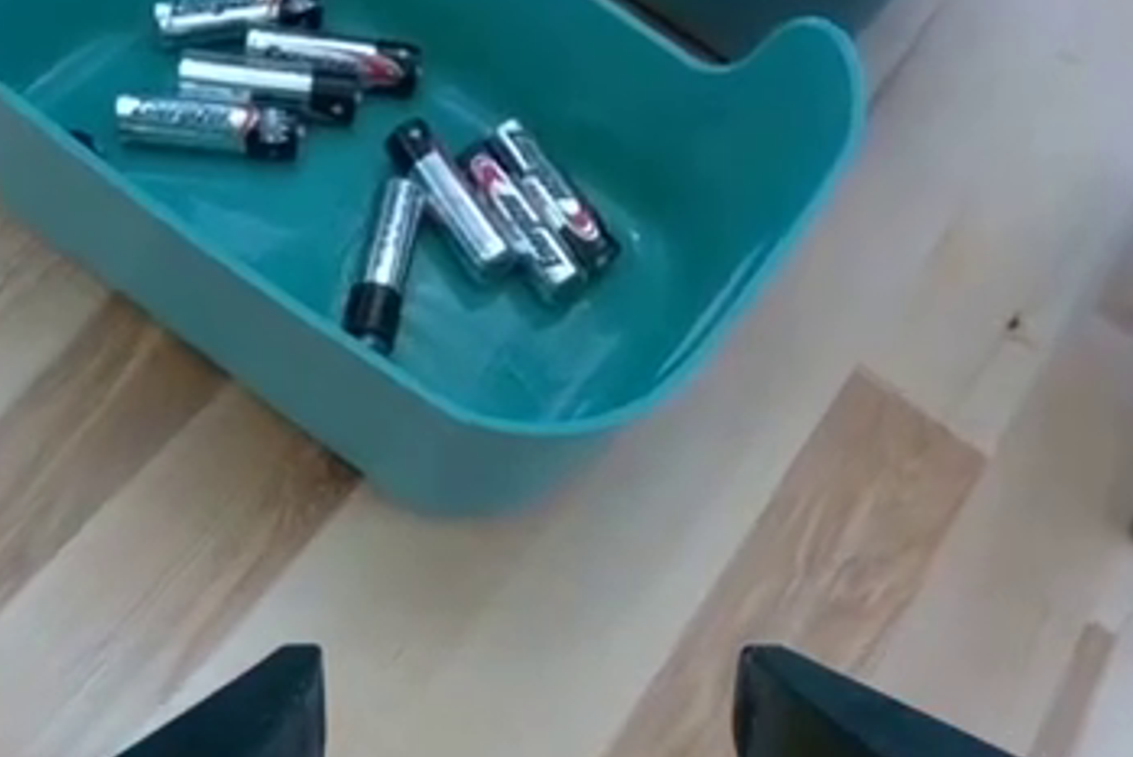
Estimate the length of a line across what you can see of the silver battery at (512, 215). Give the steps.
Physical size: about 5.2 cm
Edge pixels: (467, 153), (572, 297)
Apparent size = sqrt((572 - 467)^2 + (297 - 153)^2) = 178 px
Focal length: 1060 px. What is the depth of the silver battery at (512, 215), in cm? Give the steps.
Depth = focal length * physical size / apparent size = 1060 * 5.2 / 178 = 31.0 cm
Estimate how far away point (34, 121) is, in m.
0.200
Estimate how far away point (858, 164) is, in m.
0.331
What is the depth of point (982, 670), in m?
0.275
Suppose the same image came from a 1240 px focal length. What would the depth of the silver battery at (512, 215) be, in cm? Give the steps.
Depth = focal length * physical size / apparent size = 1240 * 5.2 / 178 = 36.2 cm
